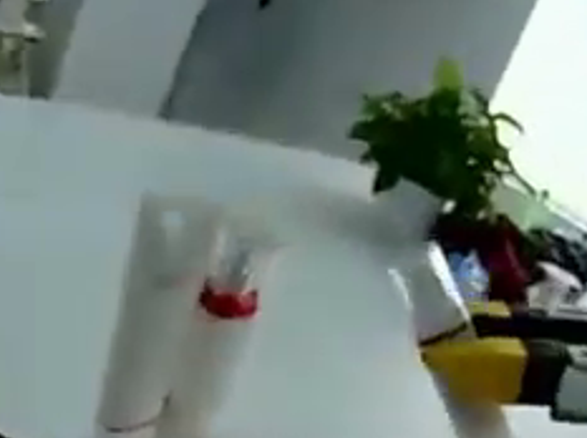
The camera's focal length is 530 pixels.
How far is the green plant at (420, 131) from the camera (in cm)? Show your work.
Real size ≈ 30.9 cm
Edge pixels: (380, 93), (490, 198)
Size in pixels = √((490 − 380)² + (198 − 93)²) = 152 px
Depth = focal length × real size / size in pixels = 530 × 30.9 / 152 = 107.7 cm
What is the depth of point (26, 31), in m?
2.040
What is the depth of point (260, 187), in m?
1.045
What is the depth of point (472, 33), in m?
2.305
